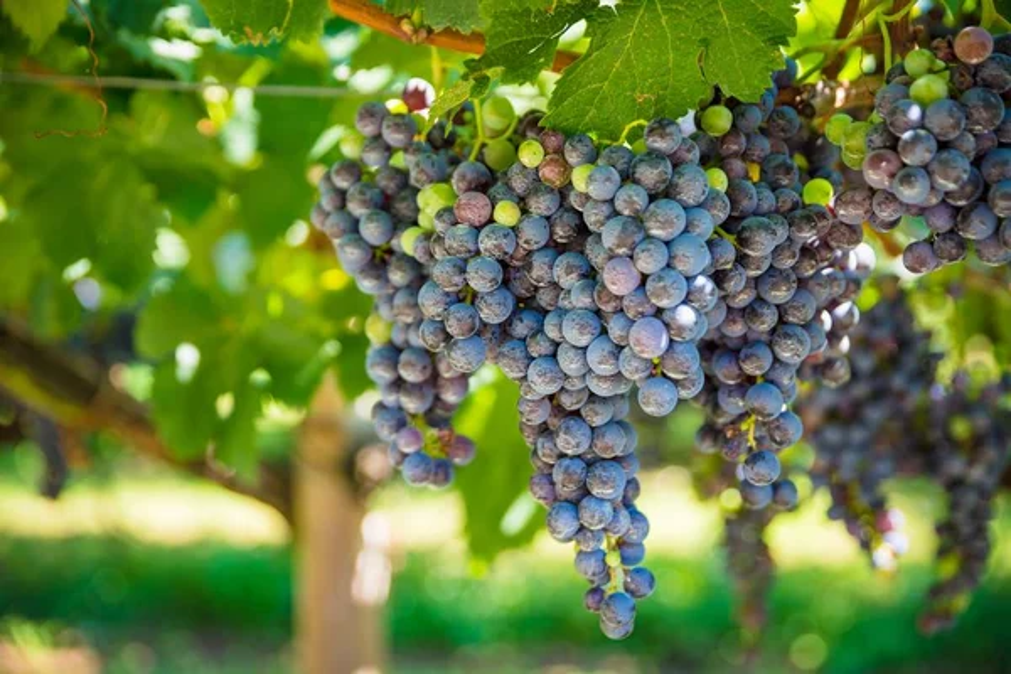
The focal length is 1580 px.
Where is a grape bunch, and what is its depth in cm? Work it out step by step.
Position in the image: (770, 287)
Edge pixels: (764, 506), (780, 78)
Size in the image = √((780 − 764)² + (506 − 78)²) = 428 px
Real size ≈ 14.8 cm
Depth = focal length × real size / size in the image = 1580 × 14.8 / 428 = 54.6 cm
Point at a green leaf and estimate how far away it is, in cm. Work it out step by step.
Position in the image: (496, 472)
Edge pixels: (496, 373), (499, 551)
Size in the image = √((499 − 496)² + (551 − 373)²) = 178 px
Real size ≈ 9.4 cm
Depth = focal length × real size / size in the image = 1580 × 9.4 / 178 = 83.4 cm
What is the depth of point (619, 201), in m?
0.515
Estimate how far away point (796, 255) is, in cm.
54.1
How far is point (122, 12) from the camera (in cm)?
71.6
